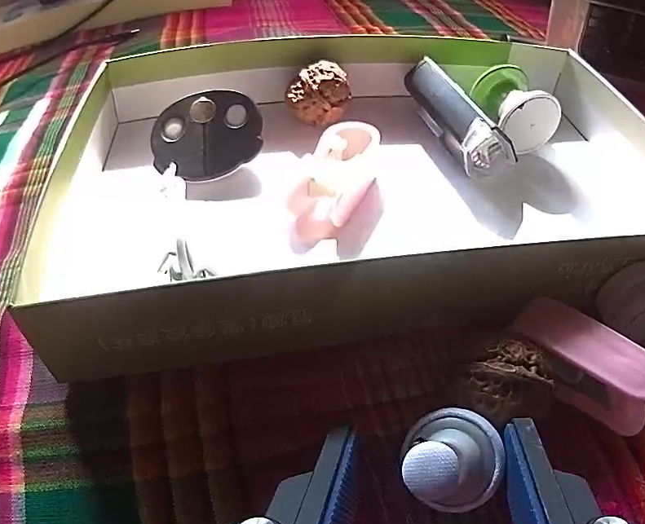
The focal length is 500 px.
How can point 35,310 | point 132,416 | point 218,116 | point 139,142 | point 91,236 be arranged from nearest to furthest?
point 35,310
point 132,416
point 91,236
point 218,116
point 139,142

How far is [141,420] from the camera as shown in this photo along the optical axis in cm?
13.1

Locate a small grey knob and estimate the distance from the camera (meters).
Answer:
[452,470], 0.099 meters

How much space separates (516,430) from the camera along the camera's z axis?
10.2cm

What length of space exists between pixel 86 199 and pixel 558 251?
17.0 centimetres

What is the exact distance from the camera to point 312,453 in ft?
0.412

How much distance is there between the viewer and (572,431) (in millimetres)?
127

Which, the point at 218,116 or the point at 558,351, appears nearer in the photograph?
the point at 558,351

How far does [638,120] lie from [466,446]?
0.594ft

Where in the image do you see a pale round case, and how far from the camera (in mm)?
(640, 303), 132 mm

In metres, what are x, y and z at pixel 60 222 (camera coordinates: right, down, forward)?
(-0.089, -0.015, 0.153)

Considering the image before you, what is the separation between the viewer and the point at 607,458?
120 mm

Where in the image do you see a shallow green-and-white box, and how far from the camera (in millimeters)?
(351, 291), 128 millimeters

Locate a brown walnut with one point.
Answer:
(510,376)

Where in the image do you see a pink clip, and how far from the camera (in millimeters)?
(595,360), 117 millimeters

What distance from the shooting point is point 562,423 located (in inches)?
5.08

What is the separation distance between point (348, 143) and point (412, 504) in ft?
0.448

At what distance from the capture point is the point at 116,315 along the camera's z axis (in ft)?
0.389

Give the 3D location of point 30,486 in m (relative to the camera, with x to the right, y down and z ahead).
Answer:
(-0.088, 0.059, 0.116)

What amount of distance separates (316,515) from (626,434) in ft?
0.309

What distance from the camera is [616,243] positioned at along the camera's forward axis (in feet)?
0.435

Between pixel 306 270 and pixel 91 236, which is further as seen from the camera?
pixel 91 236
